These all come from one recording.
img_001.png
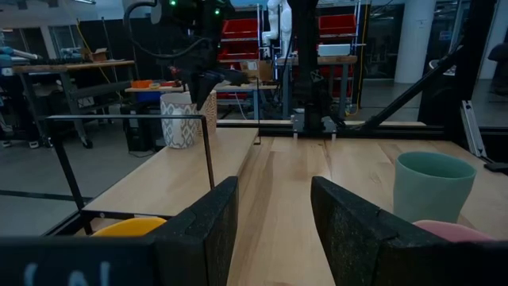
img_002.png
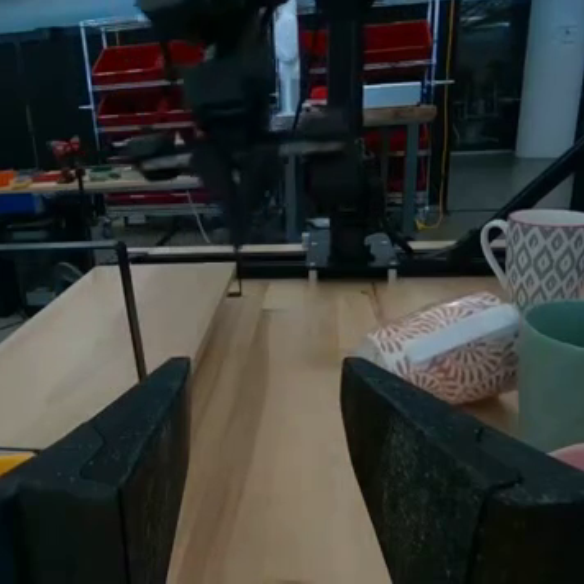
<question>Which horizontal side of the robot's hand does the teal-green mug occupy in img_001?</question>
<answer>right</answer>
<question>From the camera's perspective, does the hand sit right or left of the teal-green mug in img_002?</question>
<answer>left</answer>
